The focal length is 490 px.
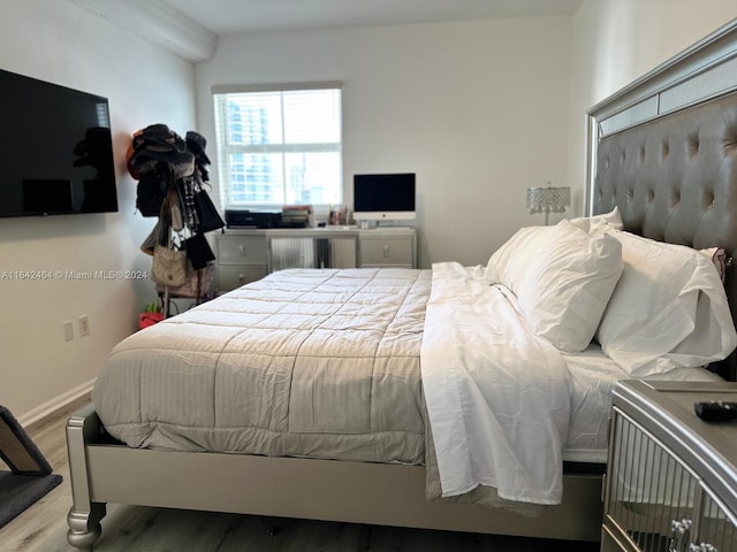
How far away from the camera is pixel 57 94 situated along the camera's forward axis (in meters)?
2.71

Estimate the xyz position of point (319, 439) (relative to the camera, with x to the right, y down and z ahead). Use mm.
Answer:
(-149, 500, 1492)

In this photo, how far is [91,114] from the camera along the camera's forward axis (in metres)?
2.98

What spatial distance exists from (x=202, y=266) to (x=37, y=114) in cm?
137

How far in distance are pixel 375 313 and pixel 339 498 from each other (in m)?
0.73

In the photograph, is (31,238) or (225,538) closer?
(225,538)

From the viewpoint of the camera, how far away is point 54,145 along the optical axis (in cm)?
270

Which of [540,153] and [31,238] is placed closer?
[31,238]

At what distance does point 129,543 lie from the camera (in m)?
1.69

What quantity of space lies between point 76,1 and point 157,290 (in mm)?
1916

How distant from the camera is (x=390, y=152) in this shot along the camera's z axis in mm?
4246

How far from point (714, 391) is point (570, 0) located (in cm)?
343

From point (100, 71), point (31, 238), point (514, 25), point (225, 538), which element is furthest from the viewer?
point (514, 25)

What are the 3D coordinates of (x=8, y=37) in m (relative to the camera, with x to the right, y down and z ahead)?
(-1.84, -1.22, 2.51)

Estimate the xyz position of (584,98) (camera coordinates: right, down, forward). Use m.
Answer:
(1.57, -1.29, 3.55)

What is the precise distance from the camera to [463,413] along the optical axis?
1351 mm

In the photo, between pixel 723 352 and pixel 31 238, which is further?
pixel 31 238

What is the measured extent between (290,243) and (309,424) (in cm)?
272

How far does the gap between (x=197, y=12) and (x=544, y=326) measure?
11.7 feet

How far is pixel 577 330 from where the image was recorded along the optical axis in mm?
1530

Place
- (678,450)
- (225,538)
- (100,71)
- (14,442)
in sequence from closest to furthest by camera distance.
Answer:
(678,450)
(225,538)
(14,442)
(100,71)

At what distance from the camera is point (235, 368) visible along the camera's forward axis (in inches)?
60.9

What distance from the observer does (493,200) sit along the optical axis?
4.15 m
